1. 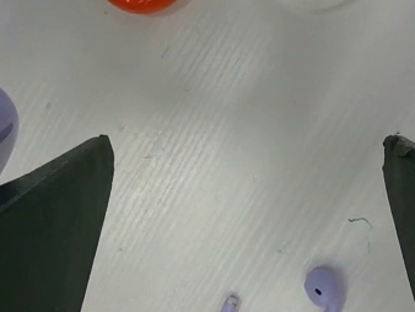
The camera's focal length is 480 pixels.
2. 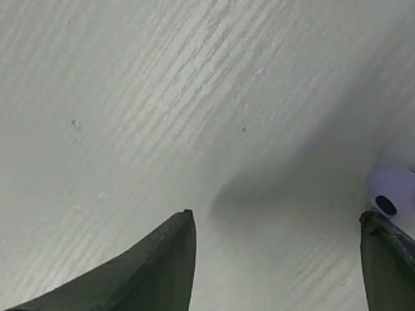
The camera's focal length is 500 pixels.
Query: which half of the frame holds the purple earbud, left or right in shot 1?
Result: right
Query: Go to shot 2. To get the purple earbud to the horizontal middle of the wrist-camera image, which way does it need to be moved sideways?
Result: left
